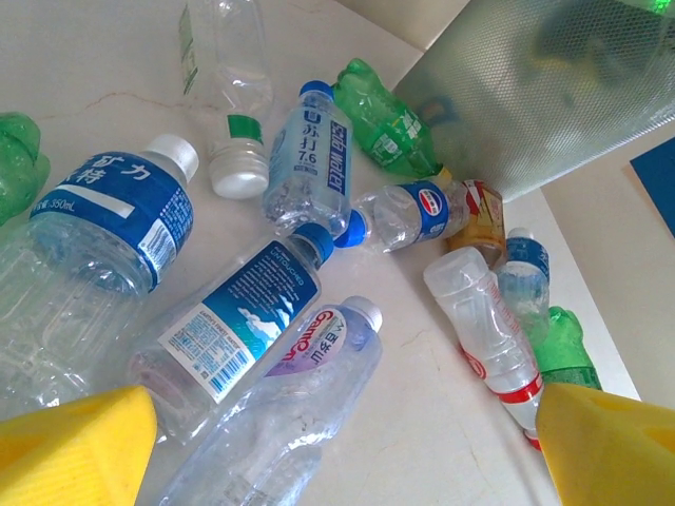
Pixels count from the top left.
> Ignoring left-right and up-down, how far ahead of the fingers along the approach axis is the blue-labelled bottle at (x=310, y=162)?
Approximately 22.0 cm.
> The blue-labelled bottle at (x=310, y=162), relative to the gripper: left side or right side?
Left.
> What move in the plane normal to the approach direction makes the tool tip face the green bottle at (x=390, y=132) head-on?
Right 4.7 cm, up 0.3 cm.
> How far forward until the jaws are level with the green bottle at (x=390, y=132)?
Approximately 34.7 cm.
> Work out how far the blue label at (x=120, y=192) is from the camera's viewpoint.
Approximately 18.8 cm.
> Before approaching the blue label at (x=120, y=192), how far must I move horizontally and vertically to be lined up?
Left 10.2 cm, up 1.5 cm.
